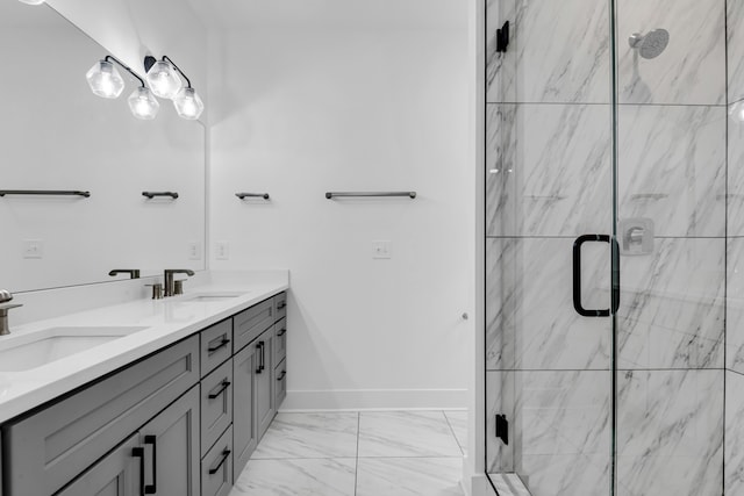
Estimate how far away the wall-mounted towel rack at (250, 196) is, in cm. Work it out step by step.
Edges: (235, 196), (269, 196)
Real size: about 21.5 cm
Apparent size = 269 - 235 = 34 px
Focal length: about 420 px
Depth = focal length * real size / apparent size = 420 * 21.5 / 34 = 265.6 cm
